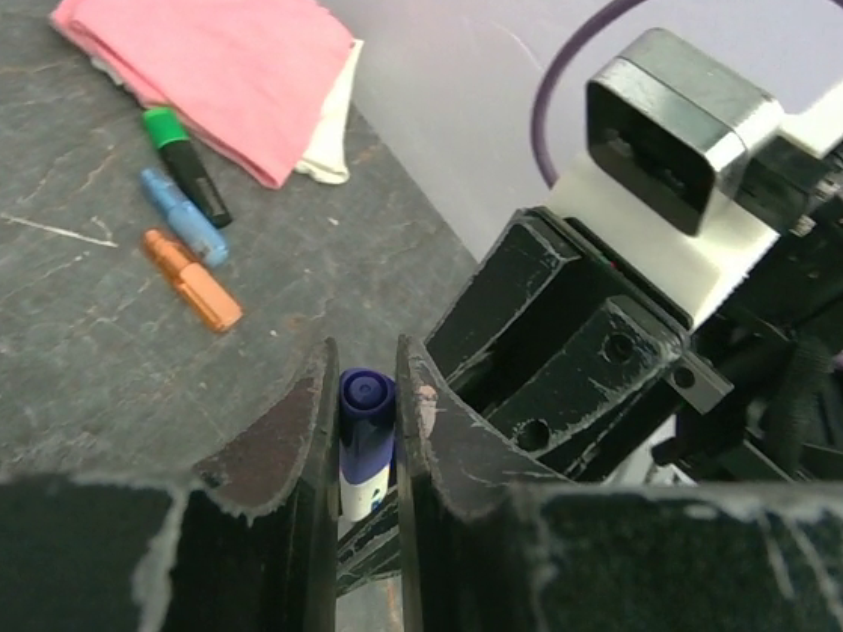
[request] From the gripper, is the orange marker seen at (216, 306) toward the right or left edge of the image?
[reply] left
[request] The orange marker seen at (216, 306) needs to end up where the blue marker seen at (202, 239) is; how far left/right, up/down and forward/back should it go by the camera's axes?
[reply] left 0.5 inches, up 1.8 inches and forward 0.6 inches
